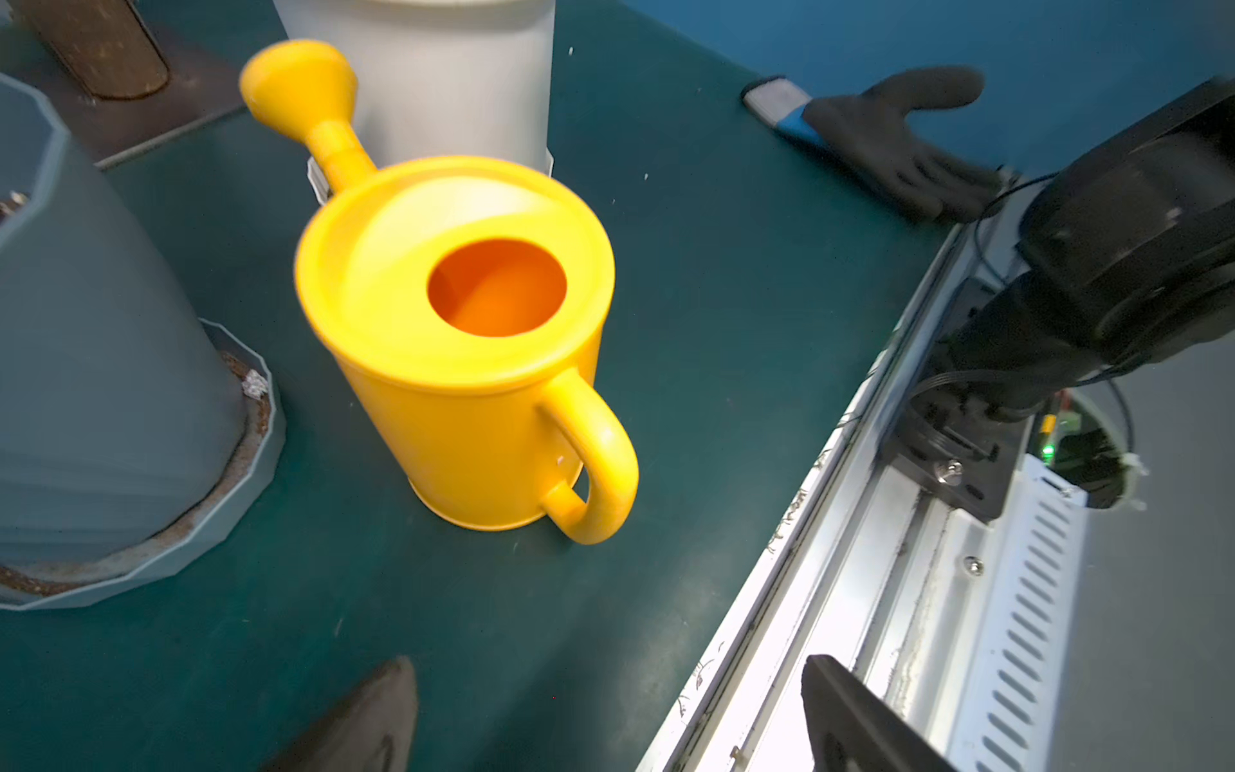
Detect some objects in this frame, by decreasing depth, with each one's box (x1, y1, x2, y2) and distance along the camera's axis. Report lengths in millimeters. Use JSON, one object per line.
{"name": "black work glove", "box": [744, 66, 1002, 222], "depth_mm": 381}
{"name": "white plant pot", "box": [275, 0, 554, 173], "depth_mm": 201}
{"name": "yellow watering can", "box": [241, 41, 638, 544], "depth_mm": 152}

